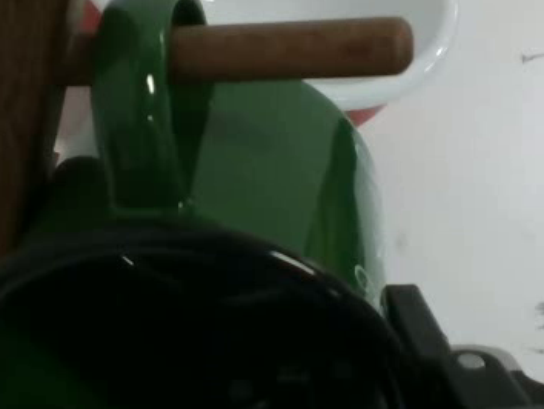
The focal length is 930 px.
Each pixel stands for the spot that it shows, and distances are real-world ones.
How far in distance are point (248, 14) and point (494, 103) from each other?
0.414ft

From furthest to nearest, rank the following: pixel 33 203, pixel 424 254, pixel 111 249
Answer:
pixel 424 254 > pixel 33 203 > pixel 111 249

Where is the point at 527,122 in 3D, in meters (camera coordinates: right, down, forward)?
(0.115, -0.037, 0.428)

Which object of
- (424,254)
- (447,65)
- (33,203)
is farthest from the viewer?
(447,65)

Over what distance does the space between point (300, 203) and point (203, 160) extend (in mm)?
19

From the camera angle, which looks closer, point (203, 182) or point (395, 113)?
point (203, 182)

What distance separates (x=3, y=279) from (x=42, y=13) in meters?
0.041

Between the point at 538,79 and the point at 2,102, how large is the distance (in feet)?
1.131

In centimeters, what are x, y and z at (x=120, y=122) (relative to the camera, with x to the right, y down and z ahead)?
(-2.3, -1.3, 14.4)

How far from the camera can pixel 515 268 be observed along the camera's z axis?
14.60 inches

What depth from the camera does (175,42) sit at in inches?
6.14

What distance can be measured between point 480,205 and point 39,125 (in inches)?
10.29

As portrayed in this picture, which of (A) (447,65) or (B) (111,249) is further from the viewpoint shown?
(A) (447,65)

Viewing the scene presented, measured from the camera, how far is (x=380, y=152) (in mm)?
382

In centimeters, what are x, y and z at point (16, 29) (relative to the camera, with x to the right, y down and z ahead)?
(-3.8, -2.6, 13.9)

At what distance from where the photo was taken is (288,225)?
0.504 ft

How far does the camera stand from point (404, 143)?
0.391 meters

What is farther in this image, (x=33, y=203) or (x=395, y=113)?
(x=395, y=113)

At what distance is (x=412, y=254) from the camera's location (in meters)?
0.356

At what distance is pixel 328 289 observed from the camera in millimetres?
147

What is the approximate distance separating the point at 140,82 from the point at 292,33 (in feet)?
0.081

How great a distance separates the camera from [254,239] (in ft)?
0.465

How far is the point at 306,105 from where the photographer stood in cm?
19.9
